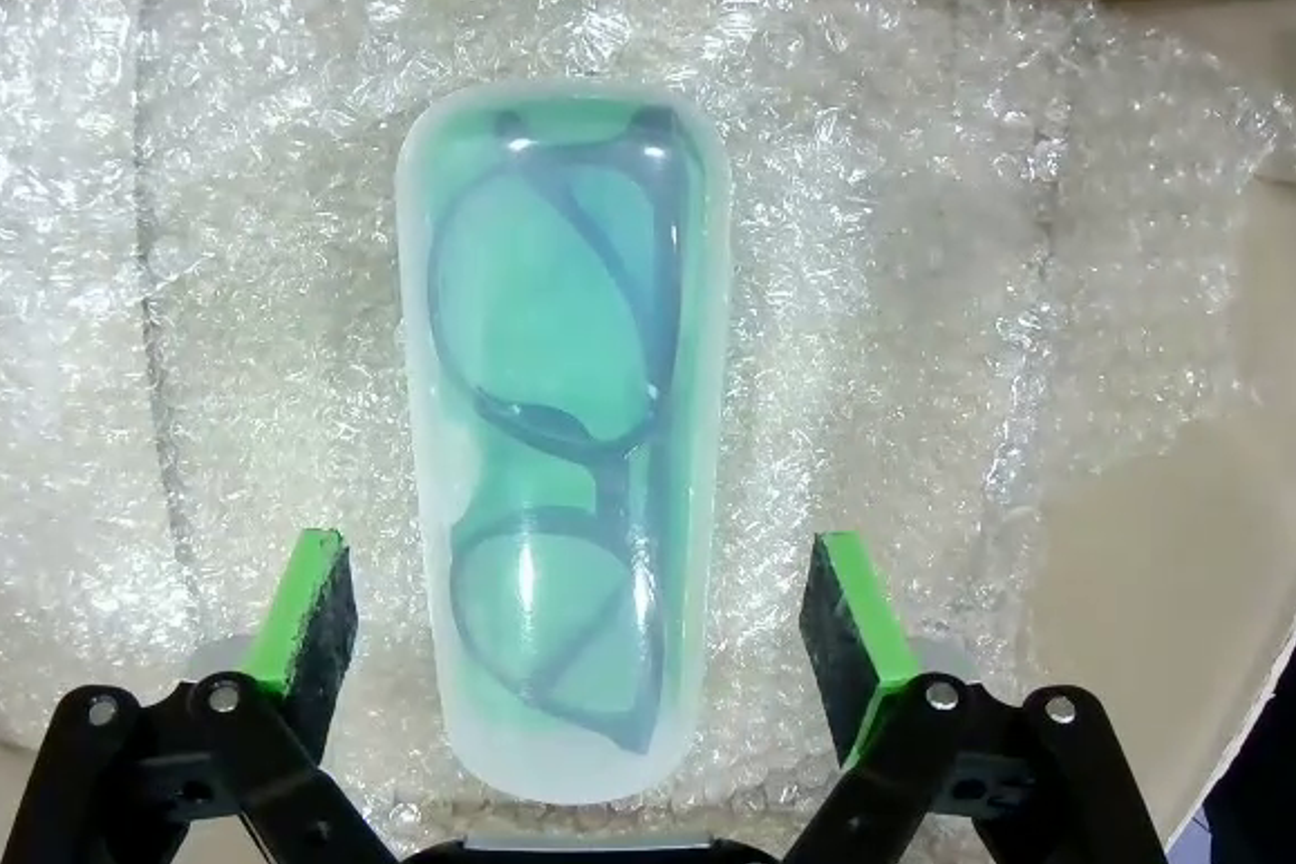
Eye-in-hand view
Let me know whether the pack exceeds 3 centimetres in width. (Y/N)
Y.
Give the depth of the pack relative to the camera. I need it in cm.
Roughly 16.0 centimetres.
